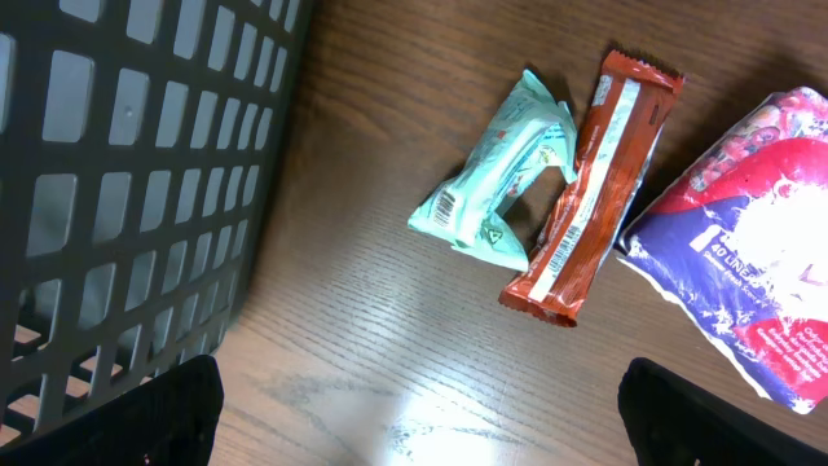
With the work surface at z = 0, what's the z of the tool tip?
approx. 209 mm
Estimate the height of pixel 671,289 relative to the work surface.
approx. 49 mm
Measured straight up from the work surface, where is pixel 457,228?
approx. 40 mm
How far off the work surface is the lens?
approx. 297 mm
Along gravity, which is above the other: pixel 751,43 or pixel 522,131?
pixel 522,131
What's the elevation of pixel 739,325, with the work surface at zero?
approx. 58 mm
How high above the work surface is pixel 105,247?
approx. 168 mm
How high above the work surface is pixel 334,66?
approx. 0 mm
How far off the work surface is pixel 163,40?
approx. 158 mm
